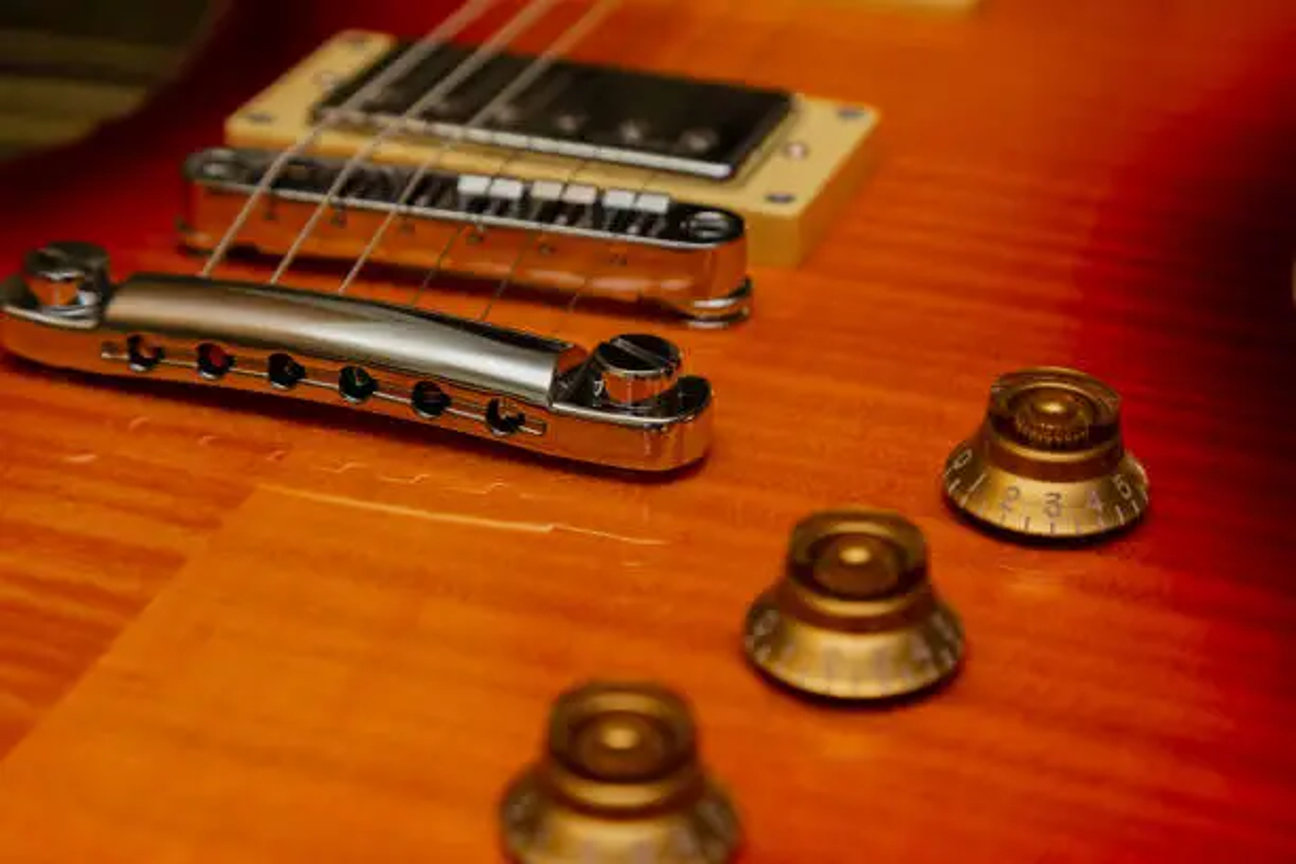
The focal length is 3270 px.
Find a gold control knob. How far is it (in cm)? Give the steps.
Location: (854, 613)
Endpoints: (752, 604), (958, 621)
Apparent size = sqrt((958 - 752)**2 + (621 - 604)**2) = 207 px
Actual size ~ 2.5 cm
Depth = focal length * actual size / apparent size = 3270 * 2.5 / 207 = 39.5 cm
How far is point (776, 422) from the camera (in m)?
0.451
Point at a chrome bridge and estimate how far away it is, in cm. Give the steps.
Location: (483, 229)
Endpoints: (191, 187), (746, 267)
Apparent size = sqrt((746 - 191)**2 + (267 - 187)**2) = 561 px
Actual size ~ 8.2 cm
Depth = focal length * actual size / apparent size = 3270 * 8.2 / 561 = 47.8 cm
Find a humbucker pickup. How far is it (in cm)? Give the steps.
Location: (581, 132)
Endpoints: (250, 100), (867, 170)
Apparent size = sqrt((867 - 250)**2 + (170 - 100)**2) = 621 px
Actual size ~ 9.7 cm
Depth = focal length * actual size / apparent size = 3270 * 9.7 / 621 = 51.1 cm
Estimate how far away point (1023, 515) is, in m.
0.421
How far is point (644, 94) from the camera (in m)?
0.526
